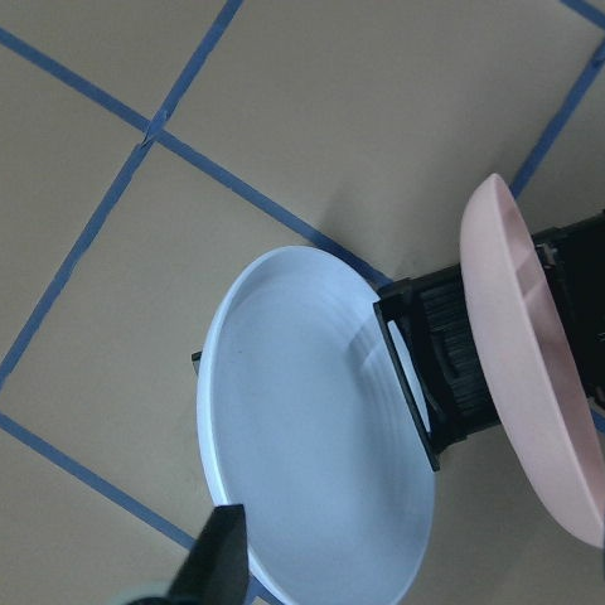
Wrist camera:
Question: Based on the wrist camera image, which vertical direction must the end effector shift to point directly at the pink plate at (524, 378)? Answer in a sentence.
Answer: I'd say up.

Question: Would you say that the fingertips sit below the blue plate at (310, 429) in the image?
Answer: Yes.

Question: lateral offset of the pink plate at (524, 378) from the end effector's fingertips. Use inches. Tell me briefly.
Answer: 1.9 inches right, approximately.

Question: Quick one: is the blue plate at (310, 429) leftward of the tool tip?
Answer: yes

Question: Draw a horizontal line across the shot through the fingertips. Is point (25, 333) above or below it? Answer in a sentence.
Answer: Point (25, 333) appears above the fingertips in the shot.

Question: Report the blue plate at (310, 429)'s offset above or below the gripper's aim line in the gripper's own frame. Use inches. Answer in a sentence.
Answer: It's 1.3 inches down in the gripper's frame.

